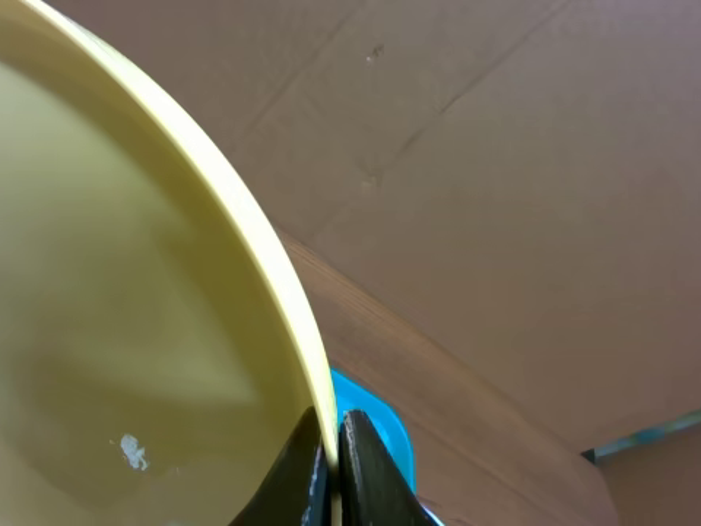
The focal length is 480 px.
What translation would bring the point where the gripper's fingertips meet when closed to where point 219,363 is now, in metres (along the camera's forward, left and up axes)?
(0.013, 0.026, 0.011)

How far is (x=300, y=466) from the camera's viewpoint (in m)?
0.07

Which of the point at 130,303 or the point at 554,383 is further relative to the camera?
the point at 554,383

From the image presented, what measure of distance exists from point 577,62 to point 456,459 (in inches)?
18.49

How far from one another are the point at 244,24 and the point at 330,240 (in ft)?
0.90

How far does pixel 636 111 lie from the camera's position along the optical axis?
0.52 meters

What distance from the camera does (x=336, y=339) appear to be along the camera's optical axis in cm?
55.6

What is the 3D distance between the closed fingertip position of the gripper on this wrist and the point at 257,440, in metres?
0.02

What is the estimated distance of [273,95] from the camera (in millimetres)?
527

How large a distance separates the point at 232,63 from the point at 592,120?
40.0cm

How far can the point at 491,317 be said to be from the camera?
69.7 cm

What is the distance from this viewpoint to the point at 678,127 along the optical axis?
53.1 centimetres

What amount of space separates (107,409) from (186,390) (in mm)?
28

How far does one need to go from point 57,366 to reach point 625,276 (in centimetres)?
68.8

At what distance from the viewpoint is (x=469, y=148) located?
1.817 ft

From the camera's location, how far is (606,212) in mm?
594

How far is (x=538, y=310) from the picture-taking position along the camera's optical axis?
2.252 feet

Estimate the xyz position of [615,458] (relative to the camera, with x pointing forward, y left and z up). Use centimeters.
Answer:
(88.4, -48.7, -35.9)

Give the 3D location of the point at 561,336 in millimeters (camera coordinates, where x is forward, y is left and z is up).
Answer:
(712, -312, -109)

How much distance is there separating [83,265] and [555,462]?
0.83 metres

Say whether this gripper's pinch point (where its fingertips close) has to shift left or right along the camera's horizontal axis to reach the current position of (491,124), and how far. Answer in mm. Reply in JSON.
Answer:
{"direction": "right", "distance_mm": 162}

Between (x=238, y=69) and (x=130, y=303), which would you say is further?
(x=238, y=69)

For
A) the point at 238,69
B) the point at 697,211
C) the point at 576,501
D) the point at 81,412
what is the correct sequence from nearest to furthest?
the point at 81,412 → the point at 238,69 → the point at 697,211 → the point at 576,501

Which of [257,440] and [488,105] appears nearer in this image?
[257,440]

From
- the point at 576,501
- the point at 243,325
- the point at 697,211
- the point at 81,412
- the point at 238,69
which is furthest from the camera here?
the point at 576,501

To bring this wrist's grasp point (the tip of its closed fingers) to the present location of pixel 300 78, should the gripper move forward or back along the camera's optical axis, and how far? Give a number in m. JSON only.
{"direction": "forward", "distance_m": 0.420}

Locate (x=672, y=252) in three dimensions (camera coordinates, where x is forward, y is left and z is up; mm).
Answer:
(622, -415, 14)
